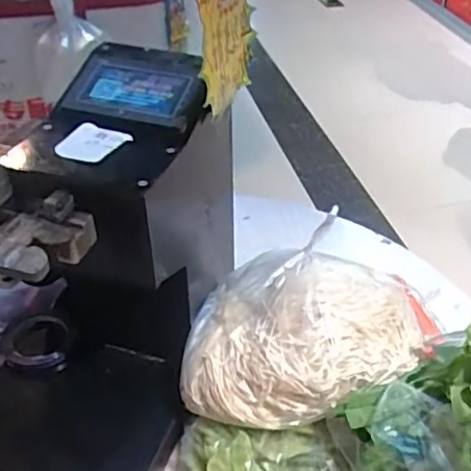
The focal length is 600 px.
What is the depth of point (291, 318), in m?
0.660
